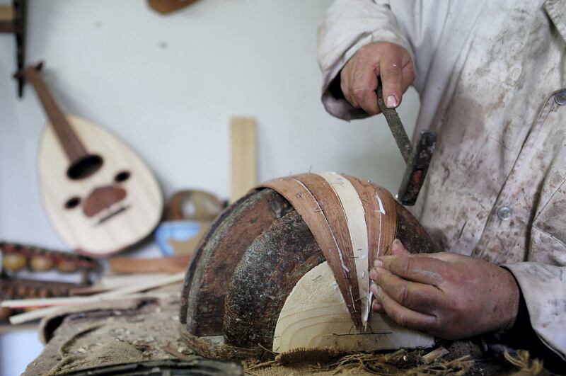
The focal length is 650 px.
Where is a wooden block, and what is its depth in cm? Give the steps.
Pixel: (243, 156)
Edges: (241, 196), (244, 117)
Size in the image = √((244 − 241)² + (196 − 117)²) = 79 px
Actual size ≈ 22.3 cm
Distance from the camera = focal length × actual size ÷ size in the image = 650 × 22.3 ÷ 79 = 183.5 cm
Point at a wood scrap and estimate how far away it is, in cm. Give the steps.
Pixel: (83, 299)
Edges: (0, 305), (182, 278)
Size in the image = √((182 − 0)² + (305 − 278)²) = 184 px
Actual size ≈ 42.9 cm
Distance from the camera = focal length × actual size ÷ size in the image = 650 × 42.9 ÷ 184 = 151.5 cm
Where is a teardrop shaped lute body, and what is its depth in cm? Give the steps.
Pixel: (93, 182)
Edges: (23, 70), (131, 244)
Size in the image = √((131 − 23)² + (244 − 70)²) = 205 px
Actual size ≈ 55.1 cm
Distance from the camera = focal length × actual size ÷ size in the image = 650 × 55.1 ÷ 205 = 174.7 cm
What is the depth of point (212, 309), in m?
1.003
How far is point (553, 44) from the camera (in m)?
1.015
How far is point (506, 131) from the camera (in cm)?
104.6
